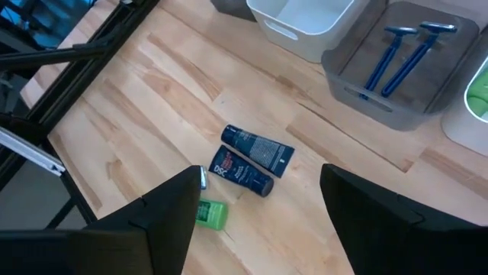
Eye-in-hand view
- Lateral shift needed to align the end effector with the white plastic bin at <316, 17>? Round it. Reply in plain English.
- Maybe 4 inches right.
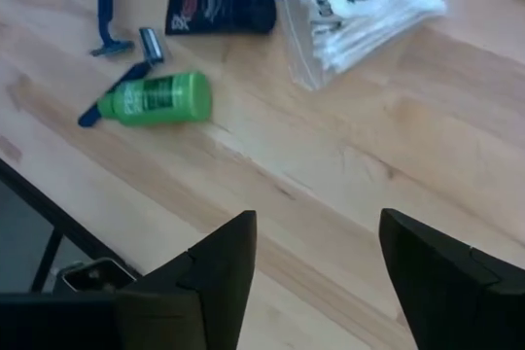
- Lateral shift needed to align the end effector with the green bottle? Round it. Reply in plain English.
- Maybe 4 inches left.
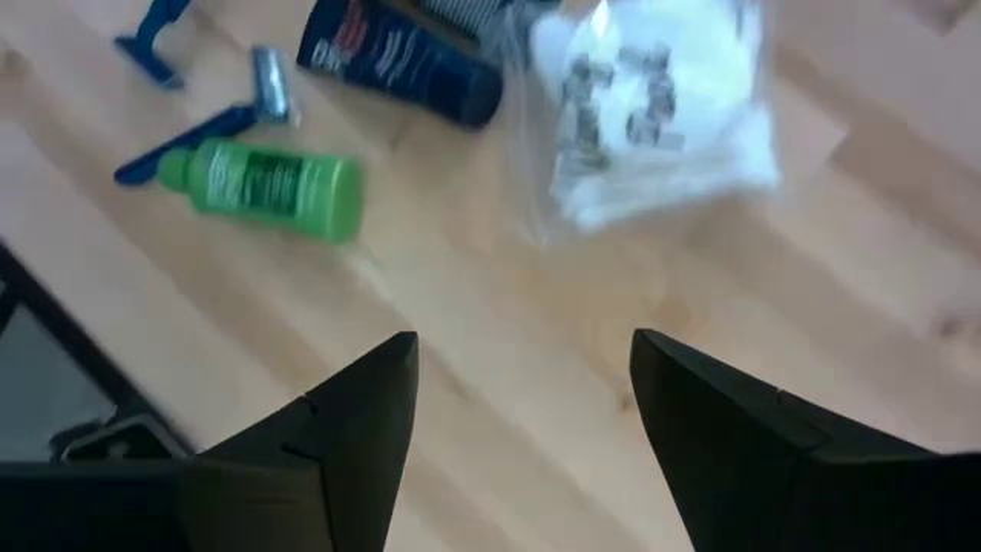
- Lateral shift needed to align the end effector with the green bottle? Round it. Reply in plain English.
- Maybe 4 inches left.
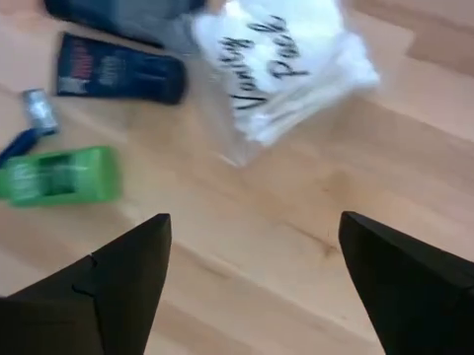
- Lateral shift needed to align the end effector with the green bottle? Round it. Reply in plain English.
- Maybe 4 inches left.
